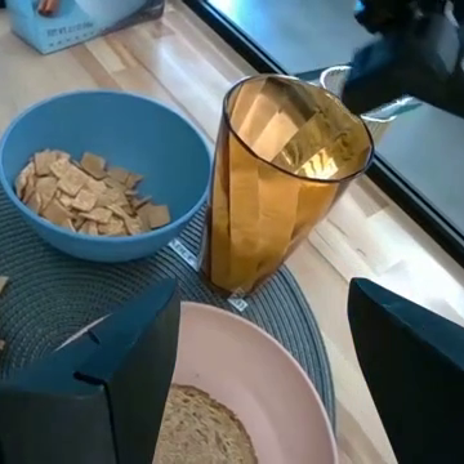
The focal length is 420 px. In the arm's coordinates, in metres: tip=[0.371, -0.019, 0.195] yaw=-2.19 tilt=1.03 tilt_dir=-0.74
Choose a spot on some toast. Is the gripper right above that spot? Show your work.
Toast: pixel (204, 437)
Going straight down, the gripper lands at: (192, 451)
Offset right in the image ≈ 0.006 m
Offset up in the image ≈ 0.008 m
Image right, in the arm's axes = (cos(yaw), sin(yaw)) = (cos(-2.19), sin(-2.19)) = (-0.580, -0.814)
Image up, in the arm's axes = (-sin(yaw), cos(yaw)) = (0.814, -0.580)
Move = offset right × image right + offset up × image up = 0.006 × (-0.580, -0.814) + 0.008 × (0.814, -0.580) = (0.003, -0.010) m
Goal = tip + move = (0.371, -0.019) + (0.003, -0.010) = (0.374, -0.029) m
Distance to move = √(0.003² + (-0.010)²) = 0.010 m
Lined up (within 0.02 m)? 0.010 < 0.02, so yes
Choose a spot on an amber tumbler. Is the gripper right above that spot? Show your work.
Amber tumbler: pixel (293, 152)
Going straight down, the gripper lands at: (192, 451)
Offset right in the image ≈ 0.045 m
Offset up in the image ≈ 0.161 m
Image right, in the arm's axes = (cos(yaw), sin(yaw)) = (cos(-2.19), sin(-2.19)) = (-0.580, -0.814)
Image up, in the arm's axes = (-sin(yaw), cos(yaw)) = (0.814, -0.580)
Move = offset right × image right + offset up × image up = 0.045 × (-0.580, -0.814) + 0.161 × (0.814, -0.580) = (0.105, -0.130) m
Goal = tip + move = (0.371, -0.019) + (0.105, -0.130) = (0.476, -0.149) m
Distance to move = √(0.105² + (-0.130)²) = 0.167 m
Lined up (within 0.02 m)? 0.167 ≥ 0.02, so no
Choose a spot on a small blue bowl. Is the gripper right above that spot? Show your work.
Small blue bowl: pixel (115, 124)
Going straight down, the gripper lands at: (192, 451)
Offset right in the image ≈ -0.087 m
Offset up in the image ≈ 0.241 m
Image right, in the arm's axes = (cos(yaw), sin(yaw)) = (cos(-2.19), sin(-2.19)) = (-0.580, -0.814)
Image up, in the arm's axes = (-sin(yaw), cos(yaw)) = (0.814, -0.580)
Move = offset right × image right + offset up × image up = -0.087 × (-0.580, -0.814) + 0.241 × (0.814, -0.580) = (0.247, -0.069) m
Goal = tip + move = (0.371, -0.019) + (0.247, -0.069) = (0.618, -0.088) m
Distance to move = √(0.247² + (-0.069)²) = 0.256 m
Lined up (within 0.02 m)? 0.256 ≥ 0.02, so no
